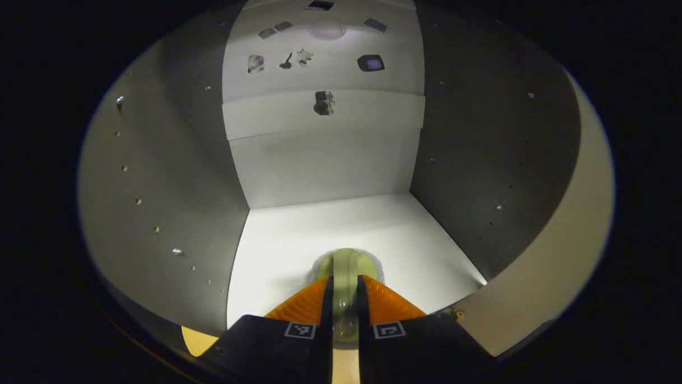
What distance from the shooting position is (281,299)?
0.552 ft

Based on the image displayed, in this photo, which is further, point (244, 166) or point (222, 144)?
point (244, 166)

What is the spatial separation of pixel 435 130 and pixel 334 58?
8.84 inches

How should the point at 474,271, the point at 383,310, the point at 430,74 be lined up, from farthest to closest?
the point at 430,74 → the point at 474,271 → the point at 383,310

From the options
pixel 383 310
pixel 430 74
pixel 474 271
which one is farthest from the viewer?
pixel 430 74

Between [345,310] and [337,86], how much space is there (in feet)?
1.061

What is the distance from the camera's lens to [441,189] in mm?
276

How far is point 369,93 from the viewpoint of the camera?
25.9cm

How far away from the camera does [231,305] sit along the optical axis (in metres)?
0.148

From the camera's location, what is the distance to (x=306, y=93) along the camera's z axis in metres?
0.243

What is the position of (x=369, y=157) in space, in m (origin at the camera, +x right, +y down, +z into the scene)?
(0.054, -0.073, 0.327)

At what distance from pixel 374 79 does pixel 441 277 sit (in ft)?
1.185

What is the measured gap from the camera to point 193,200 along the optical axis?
150 mm

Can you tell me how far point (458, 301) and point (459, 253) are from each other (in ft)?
0.293

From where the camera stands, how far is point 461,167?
21.9 cm

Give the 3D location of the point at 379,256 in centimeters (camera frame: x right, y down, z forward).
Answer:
(5.4, 10.2, 23.3)

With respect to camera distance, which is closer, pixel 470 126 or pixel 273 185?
pixel 470 126

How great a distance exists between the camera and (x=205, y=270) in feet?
0.461

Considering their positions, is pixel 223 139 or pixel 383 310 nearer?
pixel 383 310

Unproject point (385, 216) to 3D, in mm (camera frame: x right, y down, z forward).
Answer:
(81, 50, 315)

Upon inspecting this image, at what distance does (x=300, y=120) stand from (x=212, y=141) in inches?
5.65

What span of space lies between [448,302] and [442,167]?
0.234m

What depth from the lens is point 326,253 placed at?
24.0 cm
